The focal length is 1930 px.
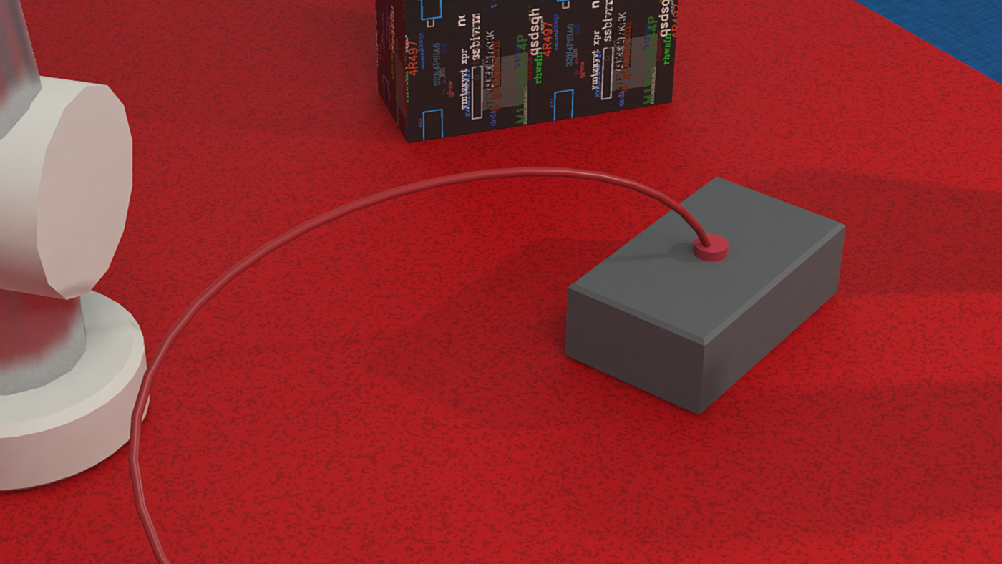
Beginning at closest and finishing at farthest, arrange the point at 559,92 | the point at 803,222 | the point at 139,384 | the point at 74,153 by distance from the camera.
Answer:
the point at 74,153
the point at 139,384
the point at 803,222
the point at 559,92

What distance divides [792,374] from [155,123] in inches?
15.57

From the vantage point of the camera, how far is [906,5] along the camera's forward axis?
8.757 ft

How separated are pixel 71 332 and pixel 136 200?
198mm

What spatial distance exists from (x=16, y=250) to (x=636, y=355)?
275 millimetres

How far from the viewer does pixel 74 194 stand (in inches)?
29.85

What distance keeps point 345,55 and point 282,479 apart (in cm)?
38.8

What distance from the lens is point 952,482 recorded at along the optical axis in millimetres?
813

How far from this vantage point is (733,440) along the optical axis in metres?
0.83

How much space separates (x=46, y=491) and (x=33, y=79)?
176 mm

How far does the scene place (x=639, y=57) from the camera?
106.4cm

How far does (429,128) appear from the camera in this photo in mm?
1046

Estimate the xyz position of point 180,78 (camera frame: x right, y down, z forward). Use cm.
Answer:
(-18.4, -11.7, 110.8)

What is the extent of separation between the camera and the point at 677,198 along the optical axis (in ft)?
3.29

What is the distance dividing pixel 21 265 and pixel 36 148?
0.05 metres

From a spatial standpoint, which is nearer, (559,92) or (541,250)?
(541,250)

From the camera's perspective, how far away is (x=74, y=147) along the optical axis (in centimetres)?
75.2

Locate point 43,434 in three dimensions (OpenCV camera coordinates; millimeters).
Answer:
(-187, 62, 788)

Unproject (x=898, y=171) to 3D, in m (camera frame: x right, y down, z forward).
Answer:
(0.212, -0.059, 1.027)

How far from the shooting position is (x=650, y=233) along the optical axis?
35.30 inches

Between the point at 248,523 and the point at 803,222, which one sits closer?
the point at 248,523

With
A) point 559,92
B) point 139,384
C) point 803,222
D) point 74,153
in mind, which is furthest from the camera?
point 559,92
